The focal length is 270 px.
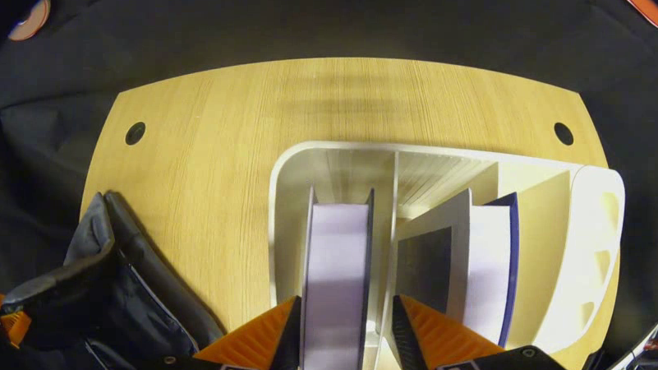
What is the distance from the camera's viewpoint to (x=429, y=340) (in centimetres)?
8.5

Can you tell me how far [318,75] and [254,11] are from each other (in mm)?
173

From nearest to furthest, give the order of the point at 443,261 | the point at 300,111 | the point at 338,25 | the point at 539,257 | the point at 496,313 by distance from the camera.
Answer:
the point at 496,313 < the point at 443,261 < the point at 539,257 < the point at 338,25 < the point at 300,111

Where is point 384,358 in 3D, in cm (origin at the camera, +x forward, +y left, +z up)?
(27.0, -7.0, -25.6)

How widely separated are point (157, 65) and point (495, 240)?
55.7 centimetres

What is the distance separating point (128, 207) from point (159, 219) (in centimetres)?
9.3

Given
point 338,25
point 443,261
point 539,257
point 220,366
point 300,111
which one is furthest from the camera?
point 300,111

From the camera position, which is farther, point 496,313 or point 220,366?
point 496,313

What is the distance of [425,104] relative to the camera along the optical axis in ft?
1.24

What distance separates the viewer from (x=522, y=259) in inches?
8.18

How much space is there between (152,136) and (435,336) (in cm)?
54.6

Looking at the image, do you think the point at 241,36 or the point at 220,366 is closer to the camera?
the point at 220,366

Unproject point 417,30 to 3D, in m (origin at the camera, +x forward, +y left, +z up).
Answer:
(0.300, -0.122, 0.251)

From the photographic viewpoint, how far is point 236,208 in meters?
0.36

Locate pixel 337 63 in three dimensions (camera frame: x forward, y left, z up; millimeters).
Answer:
(415, -12, 239)

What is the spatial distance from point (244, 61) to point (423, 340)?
51.9 cm

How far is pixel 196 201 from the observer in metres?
0.37

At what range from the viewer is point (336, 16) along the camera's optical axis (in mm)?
290

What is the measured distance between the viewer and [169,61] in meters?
0.37

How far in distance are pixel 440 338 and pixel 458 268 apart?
1.68 inches

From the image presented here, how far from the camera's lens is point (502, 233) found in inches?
4.23

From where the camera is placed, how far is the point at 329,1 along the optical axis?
0.837 feet

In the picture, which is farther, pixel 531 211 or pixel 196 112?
pixel 196 112
